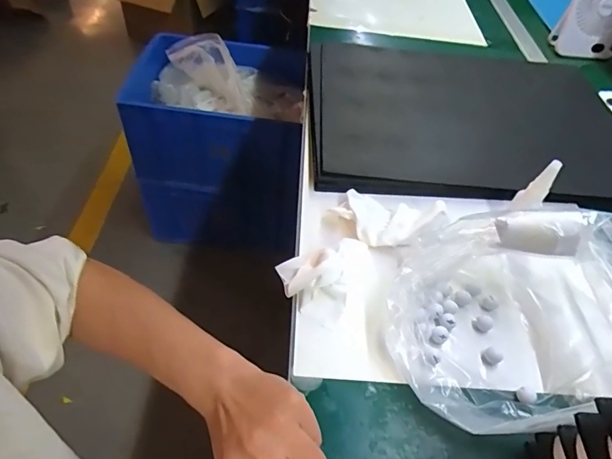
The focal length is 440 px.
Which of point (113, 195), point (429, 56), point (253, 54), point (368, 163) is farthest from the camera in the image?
point (113, 195)

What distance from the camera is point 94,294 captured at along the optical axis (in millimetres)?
384

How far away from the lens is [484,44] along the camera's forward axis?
927mm

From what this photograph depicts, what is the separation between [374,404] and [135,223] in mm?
1486

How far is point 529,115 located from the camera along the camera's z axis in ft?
2.355

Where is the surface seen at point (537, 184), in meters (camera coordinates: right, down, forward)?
(0.268, -0.052, 0.508)

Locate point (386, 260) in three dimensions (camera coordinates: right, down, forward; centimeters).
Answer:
(9.5, 3.7, 51.8)

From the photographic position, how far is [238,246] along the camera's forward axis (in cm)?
153.5

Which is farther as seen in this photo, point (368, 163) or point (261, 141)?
point (261, 141)

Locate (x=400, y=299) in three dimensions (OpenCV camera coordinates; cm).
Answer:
(9.3, 6.9, 43.5)

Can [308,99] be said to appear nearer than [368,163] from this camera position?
No

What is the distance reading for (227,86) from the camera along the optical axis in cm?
133.8

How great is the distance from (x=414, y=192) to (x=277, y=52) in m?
1.061

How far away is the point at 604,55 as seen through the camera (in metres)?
0.916

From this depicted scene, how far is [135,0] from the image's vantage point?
7.758 feet

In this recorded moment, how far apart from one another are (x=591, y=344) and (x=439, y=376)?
0.174m

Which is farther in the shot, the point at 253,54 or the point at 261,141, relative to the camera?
the point at 253,54

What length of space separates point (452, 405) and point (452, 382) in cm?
3.1

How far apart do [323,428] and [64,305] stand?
9.43 inches

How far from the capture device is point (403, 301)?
43.7cm

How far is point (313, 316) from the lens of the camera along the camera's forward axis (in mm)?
451

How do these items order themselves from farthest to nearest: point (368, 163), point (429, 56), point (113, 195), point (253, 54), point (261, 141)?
point (113, 195)
point (253, 54)
point (261, 141)
point (429, 56)
point (368, 163)

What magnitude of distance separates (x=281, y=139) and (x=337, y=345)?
2.759ft
